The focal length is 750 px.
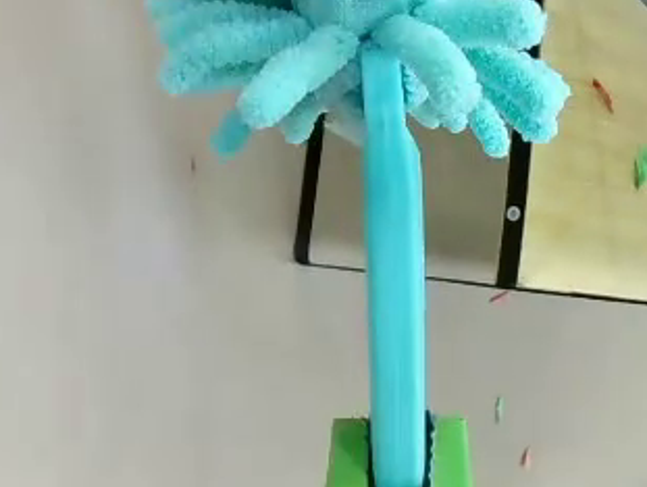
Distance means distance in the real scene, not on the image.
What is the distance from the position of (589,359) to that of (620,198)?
40.3 cm

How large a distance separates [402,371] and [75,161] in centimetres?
28.8

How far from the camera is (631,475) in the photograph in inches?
37.04

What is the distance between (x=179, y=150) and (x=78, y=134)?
0.208 ft

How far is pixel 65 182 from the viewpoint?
36.4cm

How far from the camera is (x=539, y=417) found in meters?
0.730

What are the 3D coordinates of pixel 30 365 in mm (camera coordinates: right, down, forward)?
(-148, 61, 357)

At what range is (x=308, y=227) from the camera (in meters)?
0.484

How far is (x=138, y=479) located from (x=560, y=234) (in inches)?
10.70

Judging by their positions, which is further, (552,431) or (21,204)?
(552,431)

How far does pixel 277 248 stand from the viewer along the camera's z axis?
46.8 cm

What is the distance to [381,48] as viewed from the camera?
0.120 metres

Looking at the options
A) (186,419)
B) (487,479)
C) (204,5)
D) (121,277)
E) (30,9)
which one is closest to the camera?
(204,5)

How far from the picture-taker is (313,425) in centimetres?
50.2

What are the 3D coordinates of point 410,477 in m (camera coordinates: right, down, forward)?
(0.014, 0.039, 0.122)

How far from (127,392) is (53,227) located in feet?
0.328

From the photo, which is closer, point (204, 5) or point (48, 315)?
point (204, 5)

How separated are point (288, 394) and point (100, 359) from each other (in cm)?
14.2

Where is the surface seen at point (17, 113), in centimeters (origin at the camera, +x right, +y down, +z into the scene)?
(-14.8, -6.3, 34.1)

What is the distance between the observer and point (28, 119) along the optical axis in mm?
346

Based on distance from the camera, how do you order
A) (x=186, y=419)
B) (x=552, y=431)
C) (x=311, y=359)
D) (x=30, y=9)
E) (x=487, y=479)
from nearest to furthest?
(x=30, y=9), (x=186, y=419), (x=311, y=359), (x=487, y=479), (x=552, y=431)

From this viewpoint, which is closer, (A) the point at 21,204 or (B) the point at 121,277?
(A) the point at 21,204

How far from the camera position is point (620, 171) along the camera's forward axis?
44.4cm
